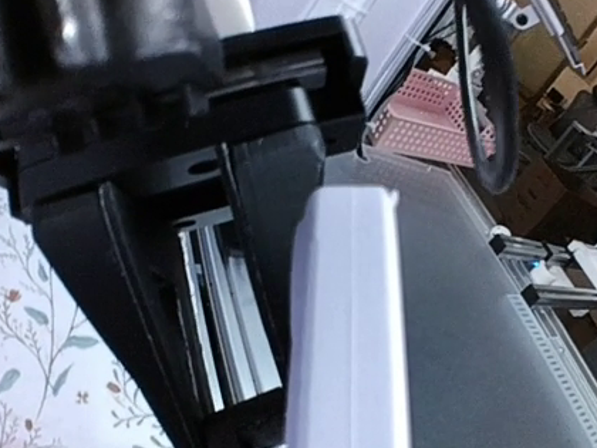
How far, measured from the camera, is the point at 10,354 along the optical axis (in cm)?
30.0

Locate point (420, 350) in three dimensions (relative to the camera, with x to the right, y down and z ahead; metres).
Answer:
(0.132, 0.138, 0.505)

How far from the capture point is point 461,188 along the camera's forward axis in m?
0.899

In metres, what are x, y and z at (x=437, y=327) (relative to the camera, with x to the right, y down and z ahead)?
(0.163, 0.123, 0.548)

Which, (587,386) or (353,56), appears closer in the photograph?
(353,56)

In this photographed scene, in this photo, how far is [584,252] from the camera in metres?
0.889

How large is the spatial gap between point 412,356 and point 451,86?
0.740 metres

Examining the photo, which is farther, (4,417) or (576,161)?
(576,161)

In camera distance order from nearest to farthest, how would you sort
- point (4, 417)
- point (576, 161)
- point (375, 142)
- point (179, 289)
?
1. point (179, 289)
2. point (4, 417)
3. point (375, 142)
4. point (576, 161)

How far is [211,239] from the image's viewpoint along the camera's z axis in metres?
0.485

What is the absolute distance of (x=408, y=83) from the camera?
3.270ft

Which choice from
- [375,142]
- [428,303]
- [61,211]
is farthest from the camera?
[375,142]

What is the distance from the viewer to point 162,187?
11.1 centimetres

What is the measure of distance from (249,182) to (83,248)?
3.9 cm

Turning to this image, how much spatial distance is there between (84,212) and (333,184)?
584 mm

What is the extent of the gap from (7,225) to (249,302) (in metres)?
0.234

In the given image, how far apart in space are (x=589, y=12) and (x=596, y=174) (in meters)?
2.139

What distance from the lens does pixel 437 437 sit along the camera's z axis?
422 mm

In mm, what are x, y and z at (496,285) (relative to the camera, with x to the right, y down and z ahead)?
(301, 92, 690)

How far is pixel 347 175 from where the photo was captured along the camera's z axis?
709mm

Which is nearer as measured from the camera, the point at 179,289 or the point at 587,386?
the point at 179,289

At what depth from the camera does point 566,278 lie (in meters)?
0.869

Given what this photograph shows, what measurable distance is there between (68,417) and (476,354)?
455 mm
